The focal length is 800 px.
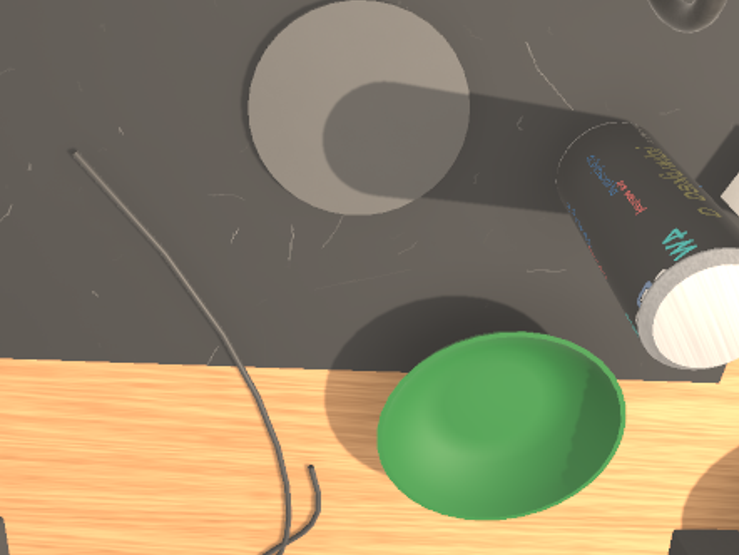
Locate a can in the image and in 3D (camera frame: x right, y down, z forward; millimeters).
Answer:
(667,249), at (108, -10, 288)

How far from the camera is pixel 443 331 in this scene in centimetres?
44.9

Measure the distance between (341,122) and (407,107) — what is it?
0.103 feet

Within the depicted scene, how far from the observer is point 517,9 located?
360 millimetres

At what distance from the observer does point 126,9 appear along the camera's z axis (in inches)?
13.90

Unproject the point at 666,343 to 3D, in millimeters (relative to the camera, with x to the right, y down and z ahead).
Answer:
(109, 24, 292)

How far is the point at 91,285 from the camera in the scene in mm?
424

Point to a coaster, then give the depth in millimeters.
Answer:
(358,106), 376 millimeters

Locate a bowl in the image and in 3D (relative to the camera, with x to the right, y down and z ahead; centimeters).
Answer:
(500,425), at (8.0, 9.0, 48.2)

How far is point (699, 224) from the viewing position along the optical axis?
0.960ft

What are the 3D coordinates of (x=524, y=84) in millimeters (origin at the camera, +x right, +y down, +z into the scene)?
(73, -91, 378)

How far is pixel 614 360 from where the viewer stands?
46.5 cm

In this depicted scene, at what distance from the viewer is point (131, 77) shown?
368 millimetres

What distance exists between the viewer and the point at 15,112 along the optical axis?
1.229 feet
